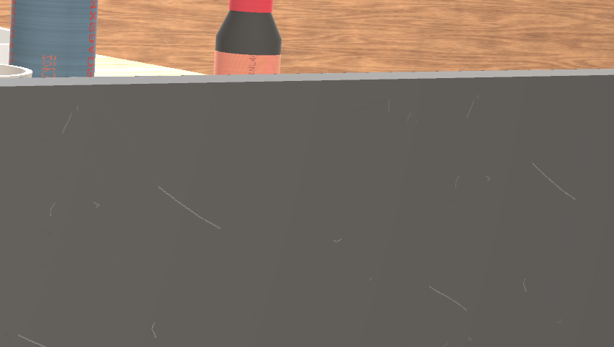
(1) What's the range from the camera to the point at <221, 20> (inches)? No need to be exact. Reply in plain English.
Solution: Somewhere near 163 inches.
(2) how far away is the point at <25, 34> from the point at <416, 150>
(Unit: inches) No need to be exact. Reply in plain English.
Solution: Around 21 inches.
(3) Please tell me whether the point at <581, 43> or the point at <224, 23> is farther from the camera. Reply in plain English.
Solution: The point at <581, 43> is the farther one.
